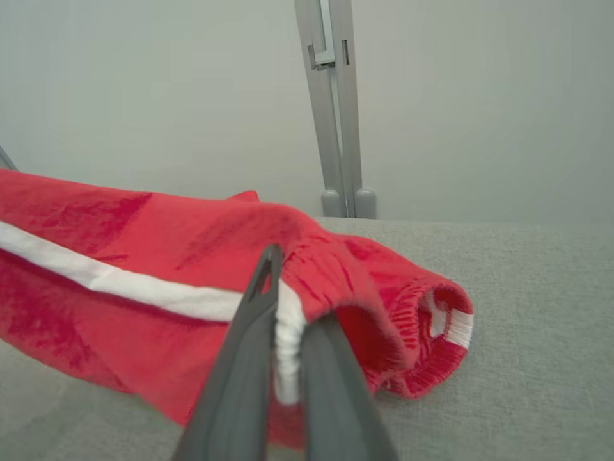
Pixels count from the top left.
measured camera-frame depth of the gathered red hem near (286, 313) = 7.3 centimetres.
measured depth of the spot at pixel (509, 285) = 25.4 centimetres.
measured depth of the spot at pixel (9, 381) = 23.5 centimetres.
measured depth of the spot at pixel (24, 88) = 67.7 centimetres.
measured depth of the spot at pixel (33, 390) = 22.5 centimetres.
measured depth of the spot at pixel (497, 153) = 53.4 centimetres.
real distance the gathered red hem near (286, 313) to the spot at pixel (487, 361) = 18.8 centimetres.
